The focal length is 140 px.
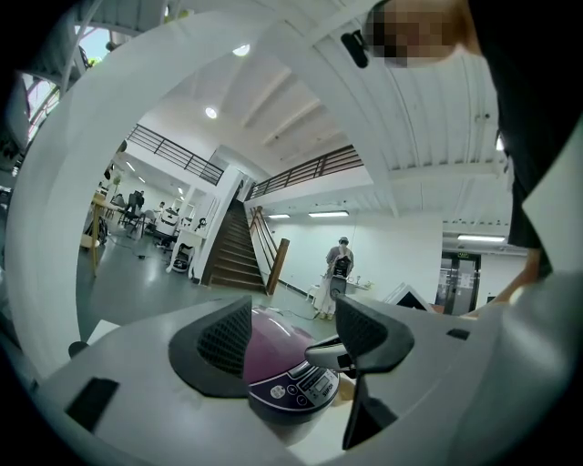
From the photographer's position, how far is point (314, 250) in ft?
12.910

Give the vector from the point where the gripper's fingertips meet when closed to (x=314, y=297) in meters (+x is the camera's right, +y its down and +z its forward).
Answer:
(0.439, 1.480, 2.873)

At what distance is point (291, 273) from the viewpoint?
4.214m

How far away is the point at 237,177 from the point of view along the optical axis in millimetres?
2209

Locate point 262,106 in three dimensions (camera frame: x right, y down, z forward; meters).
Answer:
(-1.357, -5.186, 4.491)

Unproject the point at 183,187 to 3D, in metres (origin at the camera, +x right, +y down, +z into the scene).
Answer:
(-4.840, -1.913, 4.844)

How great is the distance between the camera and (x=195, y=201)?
16.757 feet

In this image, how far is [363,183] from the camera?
2.095 m

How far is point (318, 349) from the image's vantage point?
0.185 meters

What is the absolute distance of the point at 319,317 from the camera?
2311 millimetres

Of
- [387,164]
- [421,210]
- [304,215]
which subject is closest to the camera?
[387,164]

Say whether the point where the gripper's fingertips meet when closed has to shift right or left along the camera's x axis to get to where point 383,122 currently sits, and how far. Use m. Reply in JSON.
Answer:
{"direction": "right", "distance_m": 1.016}

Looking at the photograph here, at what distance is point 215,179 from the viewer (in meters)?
5.204

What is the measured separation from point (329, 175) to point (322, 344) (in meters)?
2.951

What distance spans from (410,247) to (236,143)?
7685 mm

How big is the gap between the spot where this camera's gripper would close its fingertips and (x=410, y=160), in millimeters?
2378

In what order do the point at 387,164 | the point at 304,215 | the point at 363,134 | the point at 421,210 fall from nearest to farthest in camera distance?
the point at 363,134 → the point at 387,164 → the point at 421,210 → the point at 304,215

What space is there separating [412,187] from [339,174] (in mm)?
1367

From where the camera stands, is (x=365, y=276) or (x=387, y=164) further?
(x=365, y=276)

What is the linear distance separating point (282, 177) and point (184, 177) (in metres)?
3.936

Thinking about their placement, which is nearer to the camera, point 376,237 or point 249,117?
point 376,237

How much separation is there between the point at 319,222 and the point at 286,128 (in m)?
4.587

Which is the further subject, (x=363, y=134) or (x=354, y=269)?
(x=354, y=269)

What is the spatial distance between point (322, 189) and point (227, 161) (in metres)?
6.162

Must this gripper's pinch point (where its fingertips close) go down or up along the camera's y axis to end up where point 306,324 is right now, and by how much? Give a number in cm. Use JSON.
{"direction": "down", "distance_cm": 138.6}

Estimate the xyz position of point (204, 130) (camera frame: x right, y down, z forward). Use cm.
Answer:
(-404.9, -449.3, 465.1)

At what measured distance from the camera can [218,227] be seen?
6.774ft
